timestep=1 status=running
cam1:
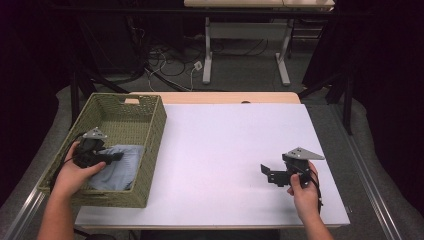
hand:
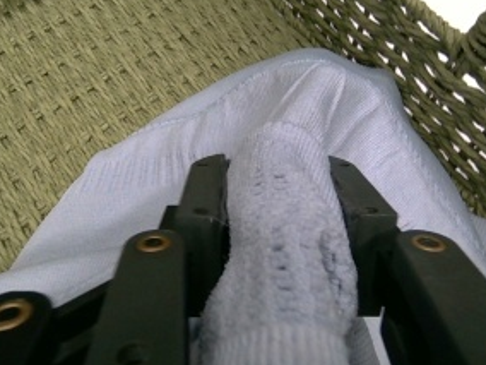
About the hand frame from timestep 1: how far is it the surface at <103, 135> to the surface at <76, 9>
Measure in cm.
about 8.8 centimetres
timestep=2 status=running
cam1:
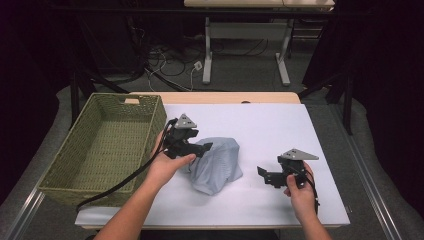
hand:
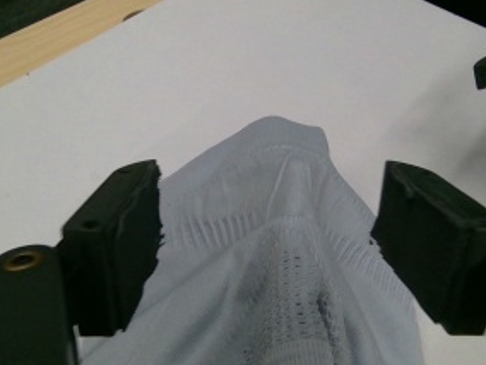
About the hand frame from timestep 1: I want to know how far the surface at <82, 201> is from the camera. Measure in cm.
about 17.8 centimetres
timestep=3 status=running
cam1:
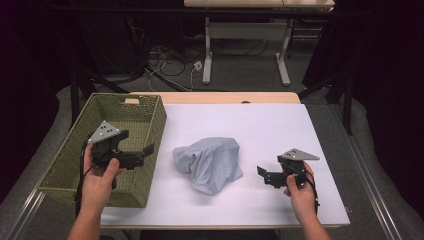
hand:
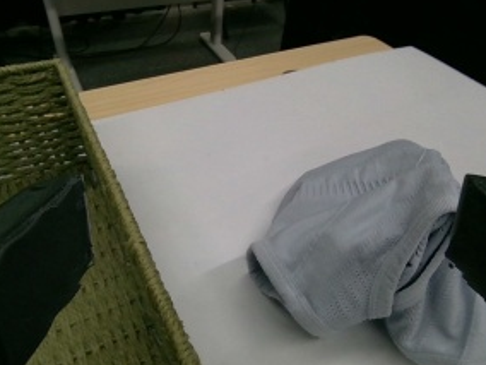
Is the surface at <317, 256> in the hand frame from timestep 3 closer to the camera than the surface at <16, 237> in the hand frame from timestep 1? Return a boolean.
false
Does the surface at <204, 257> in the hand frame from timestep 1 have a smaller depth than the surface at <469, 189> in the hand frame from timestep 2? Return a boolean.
true
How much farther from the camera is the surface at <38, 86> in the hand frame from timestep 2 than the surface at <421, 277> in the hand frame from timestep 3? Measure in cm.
9.9 centimetres
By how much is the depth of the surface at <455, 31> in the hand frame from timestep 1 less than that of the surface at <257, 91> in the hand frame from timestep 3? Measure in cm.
37.3 centimetres
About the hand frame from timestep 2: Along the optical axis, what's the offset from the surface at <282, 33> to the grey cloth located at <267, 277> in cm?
about -25.8 centimetres
